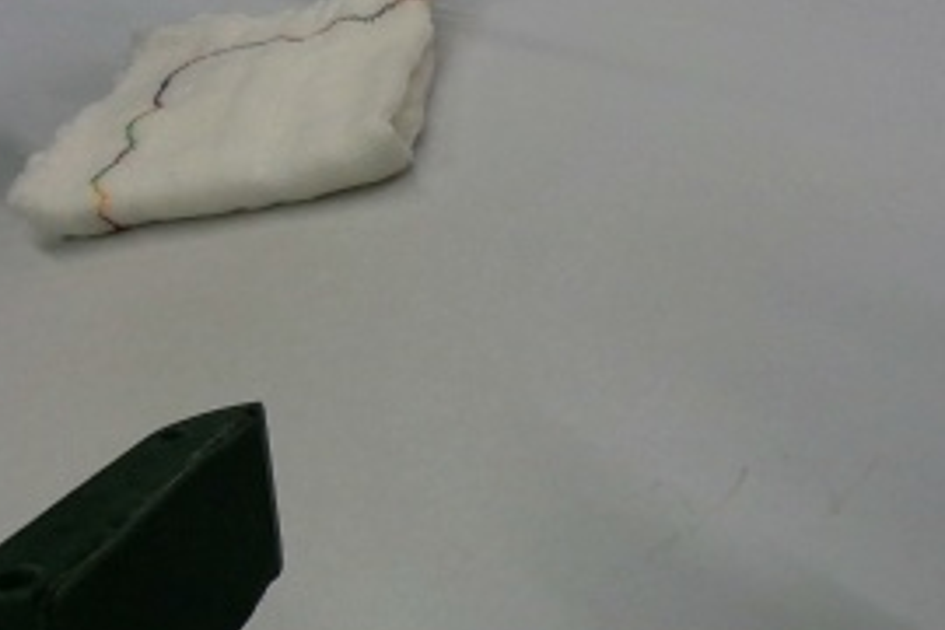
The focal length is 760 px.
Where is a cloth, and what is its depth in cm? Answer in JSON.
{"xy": [253, 113], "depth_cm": 26.1}
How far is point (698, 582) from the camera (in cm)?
14.0
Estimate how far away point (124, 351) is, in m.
0.220
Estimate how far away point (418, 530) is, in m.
0.160
